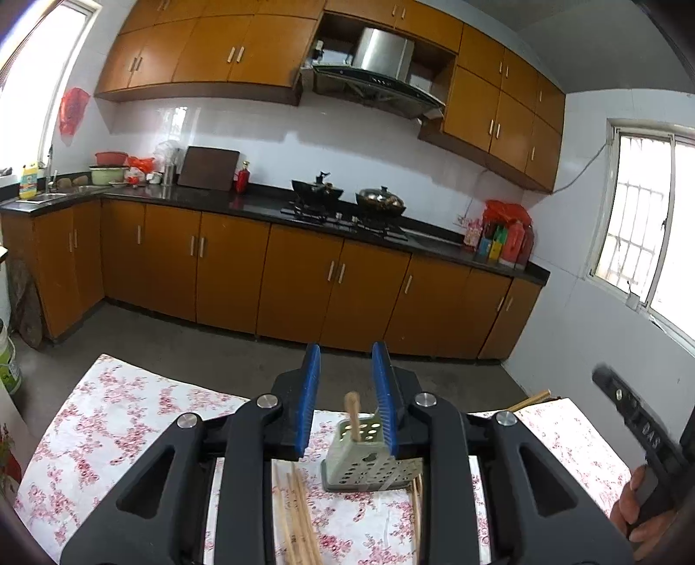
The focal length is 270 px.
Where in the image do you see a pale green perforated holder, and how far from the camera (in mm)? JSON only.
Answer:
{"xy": [369, 461], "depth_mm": 246}

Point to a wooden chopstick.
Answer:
(353,413)

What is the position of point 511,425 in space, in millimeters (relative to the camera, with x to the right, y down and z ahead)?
(55, 47, 67)

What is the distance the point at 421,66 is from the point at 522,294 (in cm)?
185.6

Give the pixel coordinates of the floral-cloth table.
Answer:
(130, 435)

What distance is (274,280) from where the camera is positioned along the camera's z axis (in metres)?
1.381

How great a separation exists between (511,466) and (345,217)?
154.6cm

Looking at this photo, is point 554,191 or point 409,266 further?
point 554,191

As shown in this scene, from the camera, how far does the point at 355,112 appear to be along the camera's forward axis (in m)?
1.595

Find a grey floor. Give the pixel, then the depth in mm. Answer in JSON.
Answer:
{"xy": [196, 348], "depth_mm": 1290}

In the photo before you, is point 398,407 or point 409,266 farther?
point 409,266

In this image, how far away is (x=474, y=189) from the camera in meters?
1.893

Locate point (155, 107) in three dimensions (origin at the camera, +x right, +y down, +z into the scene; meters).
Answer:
(-1.485, -1.355, 1.333)

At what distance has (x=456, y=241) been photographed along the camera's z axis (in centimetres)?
201.5

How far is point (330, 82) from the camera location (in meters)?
1.262

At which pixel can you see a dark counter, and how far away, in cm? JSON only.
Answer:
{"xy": [261, 209], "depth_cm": 134.8}

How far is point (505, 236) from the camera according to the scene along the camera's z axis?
5.852 ft

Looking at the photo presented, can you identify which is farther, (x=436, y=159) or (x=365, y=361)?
(x=436, y=159)

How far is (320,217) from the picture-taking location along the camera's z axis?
4.701 feet

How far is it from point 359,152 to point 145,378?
178.4 centimetres

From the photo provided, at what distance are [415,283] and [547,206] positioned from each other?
1.391 metres

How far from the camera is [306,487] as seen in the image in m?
0.277
